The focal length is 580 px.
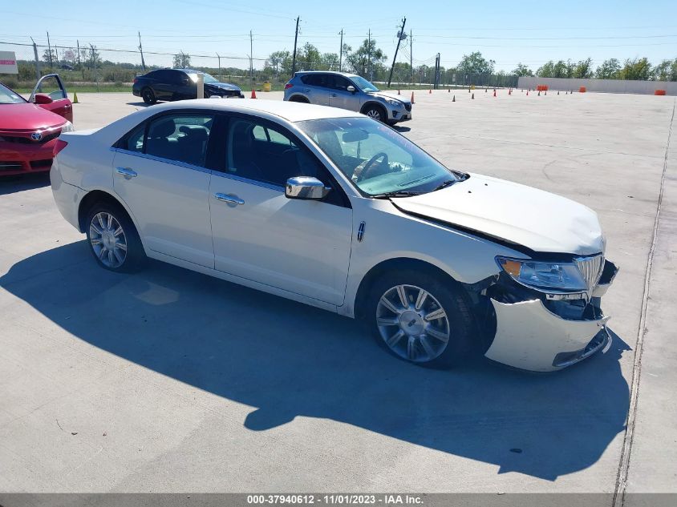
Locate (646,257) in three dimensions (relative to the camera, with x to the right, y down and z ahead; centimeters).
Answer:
(331, 4, 625)

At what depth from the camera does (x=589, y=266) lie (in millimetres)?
3743

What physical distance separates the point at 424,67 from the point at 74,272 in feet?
251

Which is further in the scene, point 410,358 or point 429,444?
point 410,358

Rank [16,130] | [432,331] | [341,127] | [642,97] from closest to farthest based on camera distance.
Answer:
[432,331]
[341,127]
[16,130]
[642,97]

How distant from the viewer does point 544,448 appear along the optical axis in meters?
3.13

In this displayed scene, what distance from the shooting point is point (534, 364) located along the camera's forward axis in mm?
3589

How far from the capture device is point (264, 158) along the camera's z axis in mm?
4438

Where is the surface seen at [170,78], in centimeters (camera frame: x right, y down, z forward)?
(-636, -662, 2204)

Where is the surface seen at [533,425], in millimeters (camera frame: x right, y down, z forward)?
(1115, 988, 3331)

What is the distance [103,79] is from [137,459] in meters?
38.4

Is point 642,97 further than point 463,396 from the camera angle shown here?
Yes

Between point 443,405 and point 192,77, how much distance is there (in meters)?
20.6

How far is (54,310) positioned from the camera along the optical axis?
4623mm

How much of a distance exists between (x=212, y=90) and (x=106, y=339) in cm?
1962

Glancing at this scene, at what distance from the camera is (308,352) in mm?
4102

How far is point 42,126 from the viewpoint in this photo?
27.9 feet

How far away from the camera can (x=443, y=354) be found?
3.77 m

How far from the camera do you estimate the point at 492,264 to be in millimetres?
3497

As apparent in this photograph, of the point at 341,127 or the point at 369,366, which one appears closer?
the point at 369,366

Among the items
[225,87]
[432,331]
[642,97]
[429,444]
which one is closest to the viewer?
[429,444]

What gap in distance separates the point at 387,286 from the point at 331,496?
1.49m

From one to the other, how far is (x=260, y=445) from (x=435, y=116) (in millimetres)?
21106
